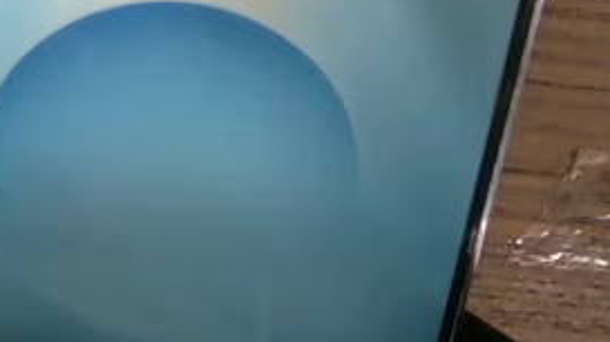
Could you estimate how far the surface at (340, 34) is from the camera? Round it. 3 inches
Could you estimate how far the surface at (246, 86) is from the camera? Round it. 3 inches
Could you estimate how far the surface at (392, 16) is from the camera? Round it. 3 inches
Could you estimate how far the surface at (215, 233) is from the camera? Round it. 3 inches
Could you estimate how far the surface at (170, 52) is from the camera? Round it. 3 inches
Could you estimate how far the surface at (523, 309) is from the camera? Round it. 4 inches
What's the distance between the surface at (215, 233) and the surface at (392, 16)? Round it. 1 inch
What distance separates the surface at (557, 296) from the camera? Round it. 4 inches
